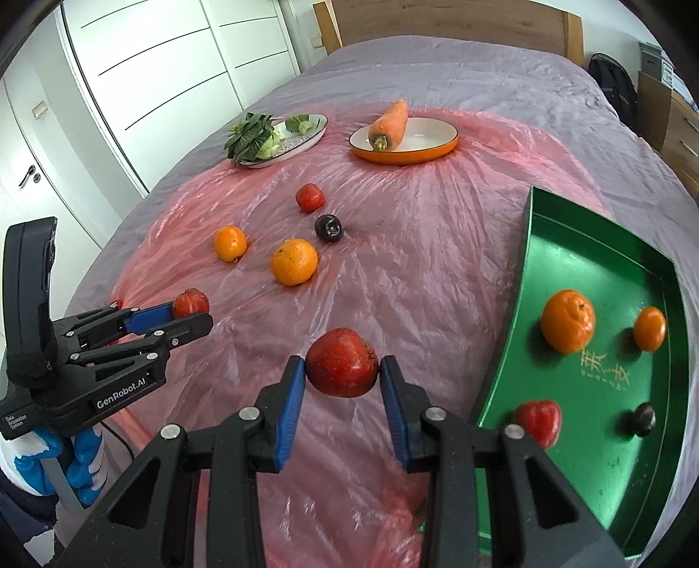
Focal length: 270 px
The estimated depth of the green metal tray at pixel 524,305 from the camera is 18 centimetres.
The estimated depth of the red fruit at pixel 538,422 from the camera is 11 centimetres.
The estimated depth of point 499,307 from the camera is 18 centimetres.
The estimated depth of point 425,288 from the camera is 20 centimetres.
